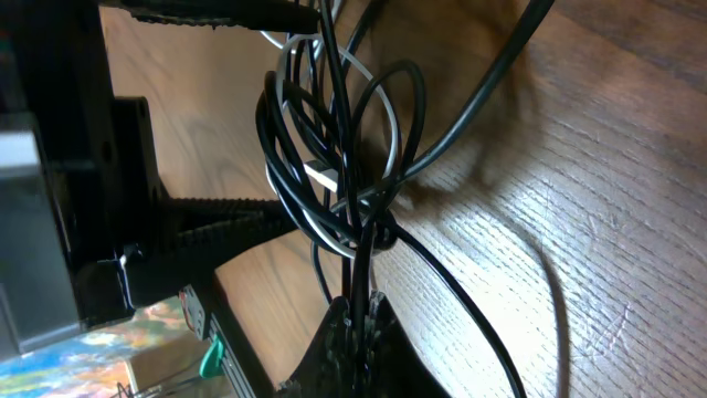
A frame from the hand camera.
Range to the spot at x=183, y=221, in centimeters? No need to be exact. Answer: 16 cm
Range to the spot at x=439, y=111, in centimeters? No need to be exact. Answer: 17 cm
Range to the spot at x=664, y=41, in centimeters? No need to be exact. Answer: 11 cm
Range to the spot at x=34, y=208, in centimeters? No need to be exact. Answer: 10 cm
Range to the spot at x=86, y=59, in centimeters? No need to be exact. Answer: 11 cm
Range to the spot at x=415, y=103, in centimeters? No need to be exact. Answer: 17 cm
